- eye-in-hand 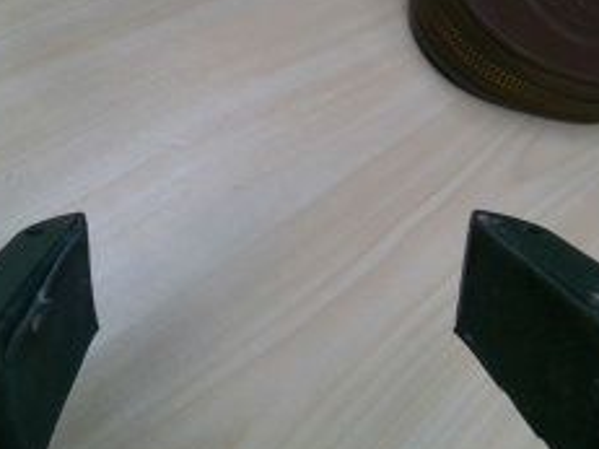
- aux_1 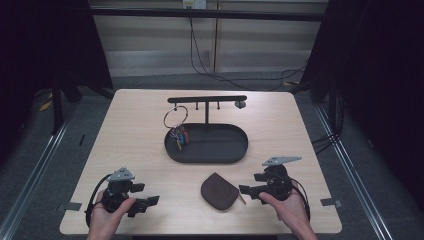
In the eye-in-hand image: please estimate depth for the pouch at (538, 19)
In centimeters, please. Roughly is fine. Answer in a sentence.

The depth of the pouch at (538, 19) is 22 centimeters.

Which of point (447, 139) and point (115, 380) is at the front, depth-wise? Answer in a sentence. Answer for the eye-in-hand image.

Between point (447, 139) and point (115, 380), the one that comes first in depth is point (115, 380).

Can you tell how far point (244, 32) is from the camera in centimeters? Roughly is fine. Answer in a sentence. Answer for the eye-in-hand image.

From the lens, point (244, 32) is about 20 centimeters away.

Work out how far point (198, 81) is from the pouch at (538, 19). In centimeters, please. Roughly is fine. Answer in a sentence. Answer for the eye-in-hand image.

Measured in 3D, the distance from point (198, 81) to the pouch at (538, 19) is 13 centimeters.

